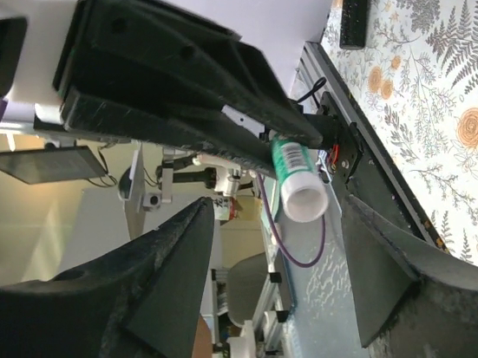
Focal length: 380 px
- Estimate the distance from the camera to the glue stick. (in mm)
- 164mm
- How wide do my fingers need to spread to hold the glue stick (mm)?
- 18mm
